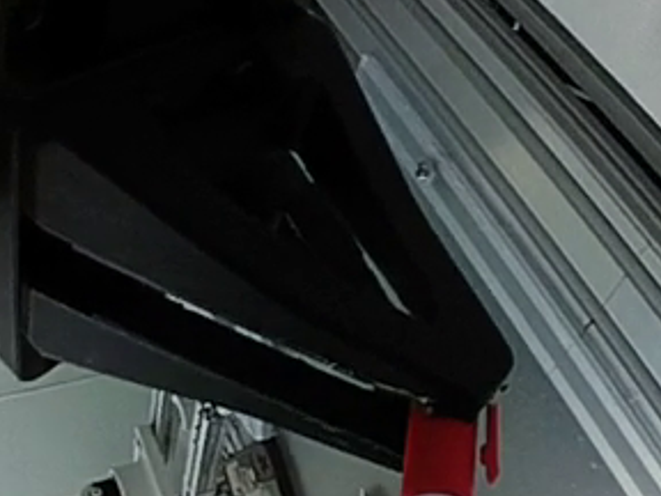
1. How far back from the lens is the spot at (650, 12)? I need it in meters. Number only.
0.278
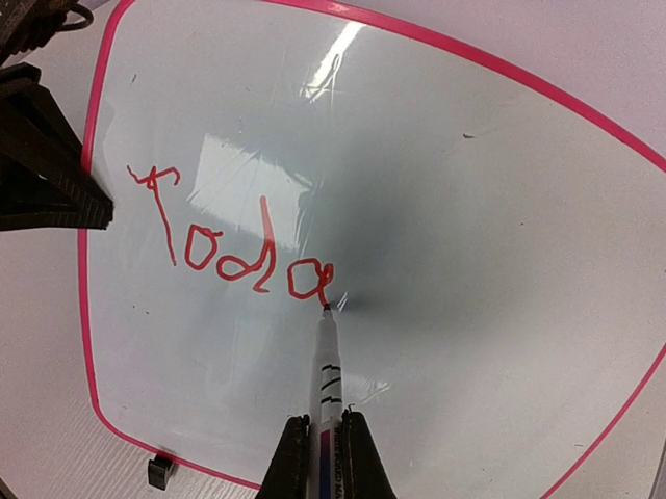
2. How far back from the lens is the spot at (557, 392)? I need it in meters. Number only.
0.171
